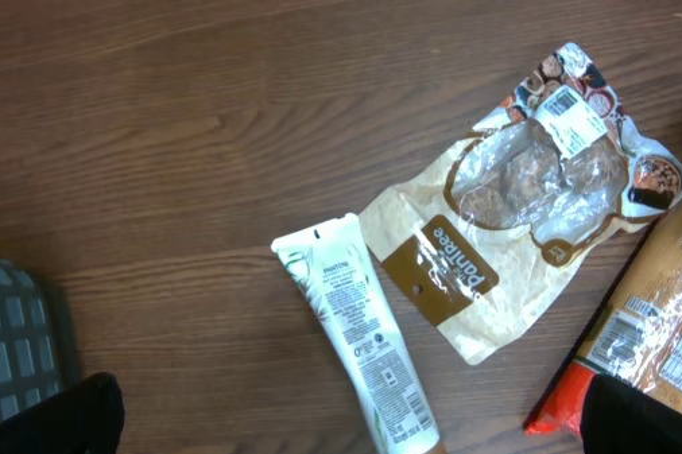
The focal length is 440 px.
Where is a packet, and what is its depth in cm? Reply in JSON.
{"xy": [483, 231], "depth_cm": 33.4}
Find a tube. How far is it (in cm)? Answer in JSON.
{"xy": [324, 255], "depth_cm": 34.4}
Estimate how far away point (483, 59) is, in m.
0.379
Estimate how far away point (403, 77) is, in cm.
38.4
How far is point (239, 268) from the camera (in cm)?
38.0
